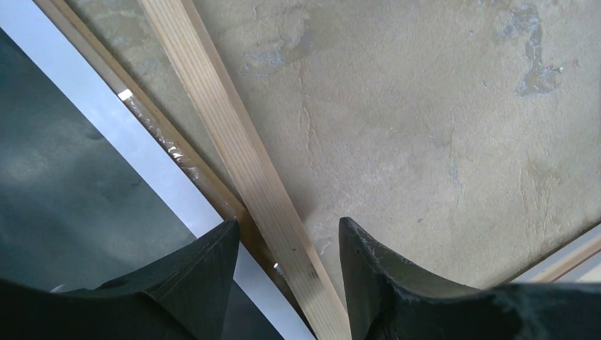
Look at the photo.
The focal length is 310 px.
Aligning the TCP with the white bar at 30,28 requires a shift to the left.
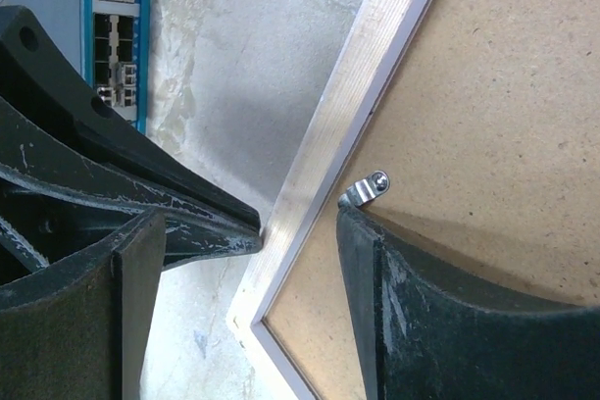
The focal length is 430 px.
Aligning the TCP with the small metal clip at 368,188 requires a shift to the right.
